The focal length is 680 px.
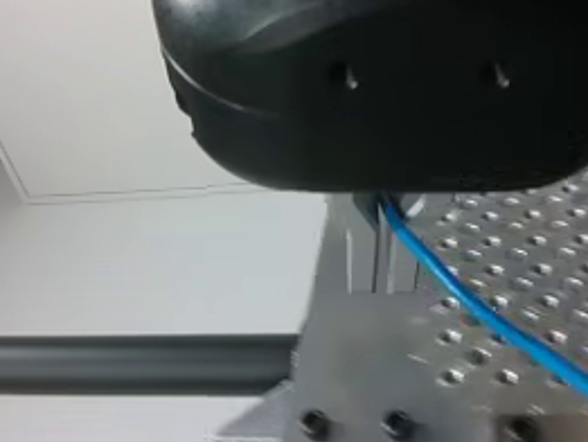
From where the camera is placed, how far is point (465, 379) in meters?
0.254

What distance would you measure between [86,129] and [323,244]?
135.2 cm

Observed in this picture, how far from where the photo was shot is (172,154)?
5.213ft

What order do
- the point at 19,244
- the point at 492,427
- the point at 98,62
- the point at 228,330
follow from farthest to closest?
the point at 19,244, the point at 98,62, the point at 228,330, the point at 492,427

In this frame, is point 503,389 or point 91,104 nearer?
point 503,389

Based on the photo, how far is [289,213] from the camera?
1.528 meters

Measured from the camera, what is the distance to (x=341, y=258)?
323mm

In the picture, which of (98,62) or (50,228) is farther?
(50,228)

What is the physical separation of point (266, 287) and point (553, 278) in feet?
3.508

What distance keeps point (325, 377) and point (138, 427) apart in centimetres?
96.2

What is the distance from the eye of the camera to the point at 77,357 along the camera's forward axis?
1.118 feet

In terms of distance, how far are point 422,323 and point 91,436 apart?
1004 millimetres

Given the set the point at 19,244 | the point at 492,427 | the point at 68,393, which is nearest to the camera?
the point at 492,427

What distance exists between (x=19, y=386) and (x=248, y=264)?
1.060 metres

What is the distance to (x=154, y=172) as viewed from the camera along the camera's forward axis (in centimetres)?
162.7

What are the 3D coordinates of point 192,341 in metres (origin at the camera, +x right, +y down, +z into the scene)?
(-0.049, 0.059, 0.334)

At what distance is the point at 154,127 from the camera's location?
1550mm

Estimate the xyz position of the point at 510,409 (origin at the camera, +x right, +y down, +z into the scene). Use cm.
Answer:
(7.7, 6.7, 23.9)

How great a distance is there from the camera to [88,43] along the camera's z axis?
1.446m

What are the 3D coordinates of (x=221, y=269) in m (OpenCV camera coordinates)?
(-0.148, 0.100, 1.413)

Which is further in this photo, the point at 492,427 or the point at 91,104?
the point at 91,104

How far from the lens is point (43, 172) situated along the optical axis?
1677 millimetres

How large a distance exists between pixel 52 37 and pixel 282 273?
677mm
